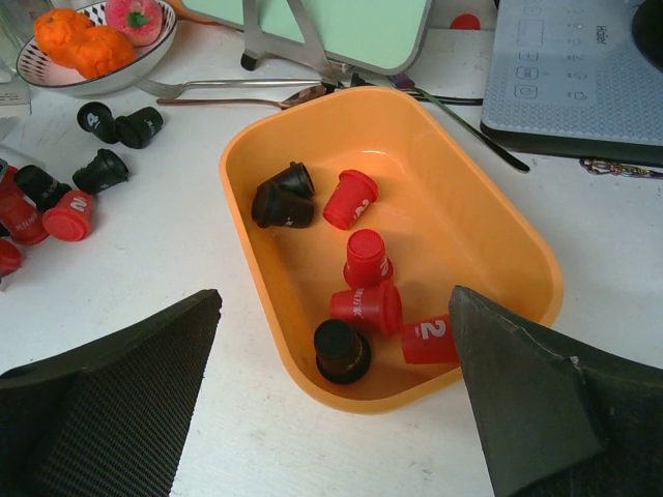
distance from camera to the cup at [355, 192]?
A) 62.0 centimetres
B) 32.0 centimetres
B)
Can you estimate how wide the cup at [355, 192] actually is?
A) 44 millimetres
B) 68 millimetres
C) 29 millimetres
C)
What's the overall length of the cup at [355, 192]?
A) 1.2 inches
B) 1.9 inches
B)
